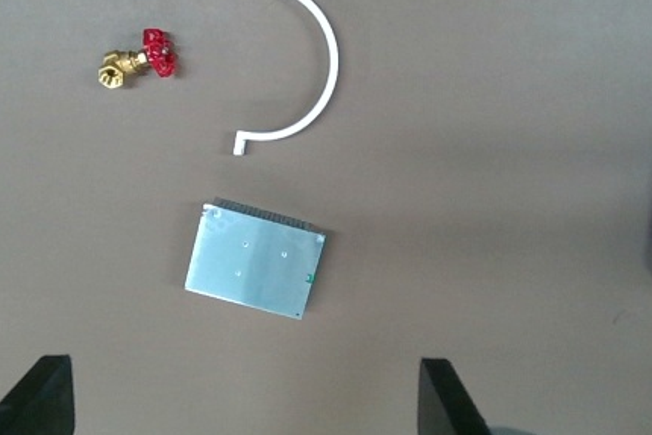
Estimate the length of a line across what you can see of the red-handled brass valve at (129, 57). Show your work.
Physical span ≈ 7.5 cm
Endpoints: (102, 64), (171, 49)
Apparent span = √((171 - 102)² + (64 - 49)²) = 71 px
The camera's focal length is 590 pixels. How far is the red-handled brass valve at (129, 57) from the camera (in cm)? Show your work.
Distance = focal length × physical span / apparent span = 590 × 7.5 / 71 = 62.3 cm
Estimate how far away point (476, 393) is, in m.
0.675
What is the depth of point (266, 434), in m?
0.695
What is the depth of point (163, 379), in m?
0.688
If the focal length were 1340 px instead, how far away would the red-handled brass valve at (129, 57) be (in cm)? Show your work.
Distance = focal length × physical span / apparent span = 1340 × 7.5 / 71 = 141.5 cm
